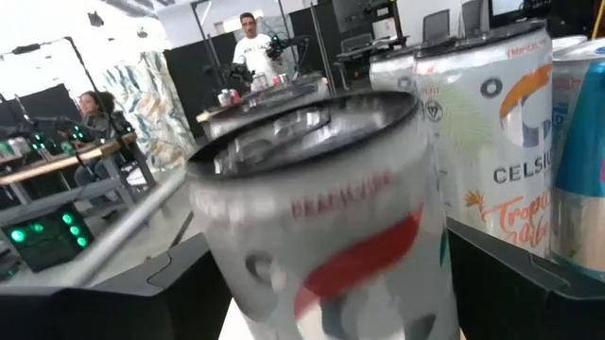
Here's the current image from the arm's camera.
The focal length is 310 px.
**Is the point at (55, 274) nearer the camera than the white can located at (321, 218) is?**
No

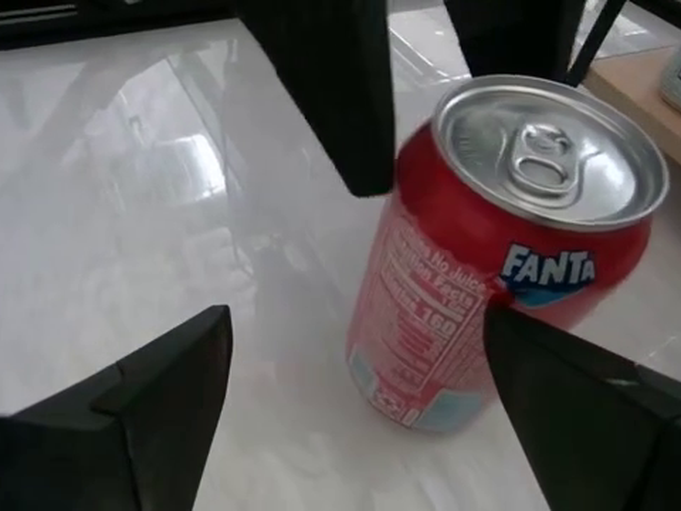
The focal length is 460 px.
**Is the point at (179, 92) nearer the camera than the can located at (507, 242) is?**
No

